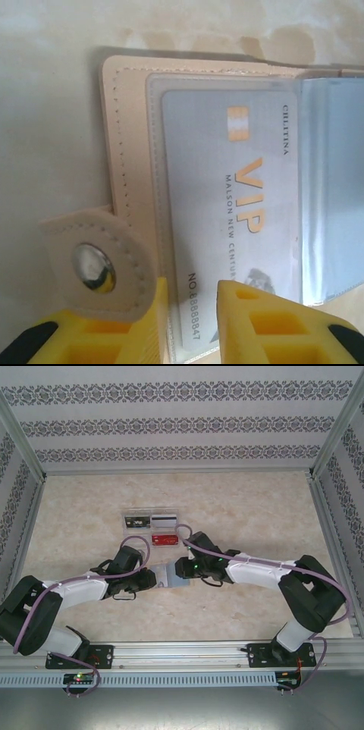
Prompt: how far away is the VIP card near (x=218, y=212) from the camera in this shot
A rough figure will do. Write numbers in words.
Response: Ten centimetres.

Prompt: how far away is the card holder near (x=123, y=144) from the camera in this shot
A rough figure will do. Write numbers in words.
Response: Nine centimetres.

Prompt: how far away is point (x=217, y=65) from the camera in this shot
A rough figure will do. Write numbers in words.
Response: Ten centimetres.

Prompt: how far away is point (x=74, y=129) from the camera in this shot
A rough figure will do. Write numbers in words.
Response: Eight centimetres.

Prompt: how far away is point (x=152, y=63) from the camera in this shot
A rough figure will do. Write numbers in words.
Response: Nine centimetres.

